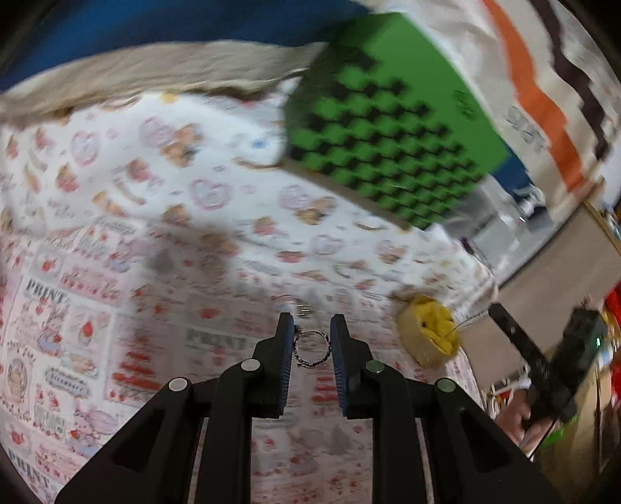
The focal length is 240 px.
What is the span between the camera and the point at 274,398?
0.07 metres

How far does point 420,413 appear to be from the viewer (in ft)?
0.20

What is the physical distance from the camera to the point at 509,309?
40.9 cm

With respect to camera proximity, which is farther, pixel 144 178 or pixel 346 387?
pixel 144 178

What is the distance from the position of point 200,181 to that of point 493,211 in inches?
15.16

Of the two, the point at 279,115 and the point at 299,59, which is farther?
the point at 279,115

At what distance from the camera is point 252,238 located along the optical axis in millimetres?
237

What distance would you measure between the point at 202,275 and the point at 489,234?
0.51 m

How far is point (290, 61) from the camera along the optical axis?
0.16m

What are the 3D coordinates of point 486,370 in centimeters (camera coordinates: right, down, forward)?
(42.8, 27.0, 40.8)

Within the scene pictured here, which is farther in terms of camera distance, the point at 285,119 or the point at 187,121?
the point at 285,119

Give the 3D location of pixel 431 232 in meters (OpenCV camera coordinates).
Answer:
(0.159, -0.035, 0.280)

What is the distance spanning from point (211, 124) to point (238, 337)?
180 mm

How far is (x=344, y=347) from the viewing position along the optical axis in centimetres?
9.1

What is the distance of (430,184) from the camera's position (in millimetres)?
188

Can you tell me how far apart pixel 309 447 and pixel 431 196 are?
25.7 centimetres

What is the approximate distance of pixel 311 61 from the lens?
0.627 feet

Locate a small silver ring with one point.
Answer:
(311,347)
